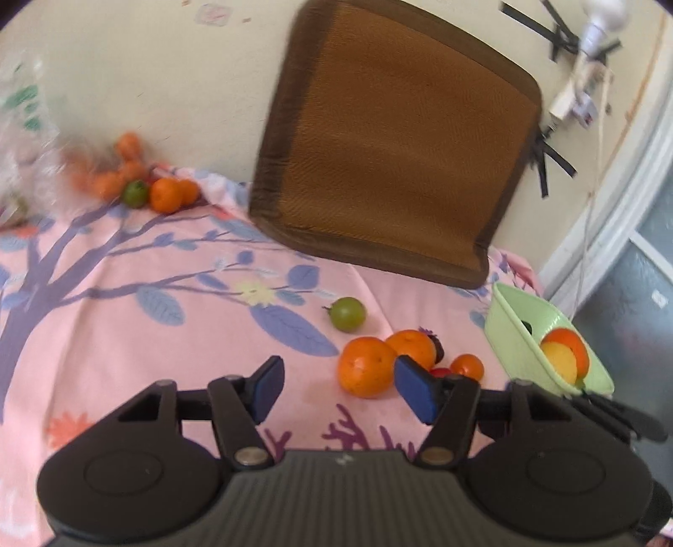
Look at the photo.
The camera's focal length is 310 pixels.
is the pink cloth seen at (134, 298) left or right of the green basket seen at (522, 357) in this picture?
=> left
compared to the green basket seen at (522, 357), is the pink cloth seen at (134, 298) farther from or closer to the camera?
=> closer
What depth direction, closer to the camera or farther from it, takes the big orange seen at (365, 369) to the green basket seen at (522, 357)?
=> farther
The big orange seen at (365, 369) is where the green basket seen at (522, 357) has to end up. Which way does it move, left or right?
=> left
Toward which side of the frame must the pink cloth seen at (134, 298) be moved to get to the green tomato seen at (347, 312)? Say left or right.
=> right
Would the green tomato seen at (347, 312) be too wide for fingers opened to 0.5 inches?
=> Yes.
